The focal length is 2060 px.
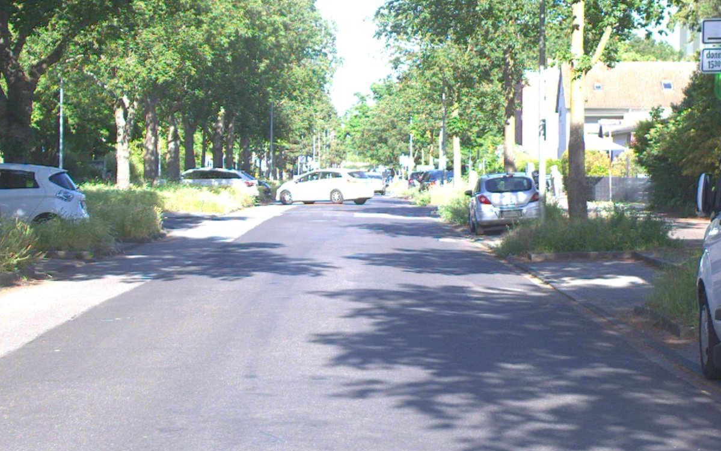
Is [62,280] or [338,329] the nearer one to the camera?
[338,329]

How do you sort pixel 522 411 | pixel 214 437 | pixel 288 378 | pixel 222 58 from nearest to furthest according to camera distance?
pixel 214 437
pixel 522 411
pixel 288 378
pixel 222 58

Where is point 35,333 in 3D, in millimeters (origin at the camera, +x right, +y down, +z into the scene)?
(-3005, 989, 19088)

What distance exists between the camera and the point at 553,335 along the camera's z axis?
2007 cm

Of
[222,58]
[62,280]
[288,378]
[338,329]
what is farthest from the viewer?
[222,58]

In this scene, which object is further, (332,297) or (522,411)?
(332,297)

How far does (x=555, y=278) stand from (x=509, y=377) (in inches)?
612

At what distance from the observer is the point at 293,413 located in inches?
508

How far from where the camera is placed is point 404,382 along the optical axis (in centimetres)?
1515

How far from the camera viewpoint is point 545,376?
629 inches

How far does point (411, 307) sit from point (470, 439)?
1148 cm

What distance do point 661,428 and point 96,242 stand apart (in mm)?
23236

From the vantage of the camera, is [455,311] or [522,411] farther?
[455,311]

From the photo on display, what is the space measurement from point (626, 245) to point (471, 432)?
23.7 metres

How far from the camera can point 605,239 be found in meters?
36.0

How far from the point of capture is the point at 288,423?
1249cm

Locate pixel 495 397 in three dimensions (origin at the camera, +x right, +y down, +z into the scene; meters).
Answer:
(0.94, 1.19, 14.38)

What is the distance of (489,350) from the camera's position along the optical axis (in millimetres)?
17901

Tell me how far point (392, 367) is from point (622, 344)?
166 inches

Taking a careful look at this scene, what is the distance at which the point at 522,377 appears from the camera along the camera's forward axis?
15692 mm

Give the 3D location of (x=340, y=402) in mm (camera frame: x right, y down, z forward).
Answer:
(-138, 1171, 13754)

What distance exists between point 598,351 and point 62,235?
1773 cm

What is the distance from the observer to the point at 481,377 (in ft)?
51.0
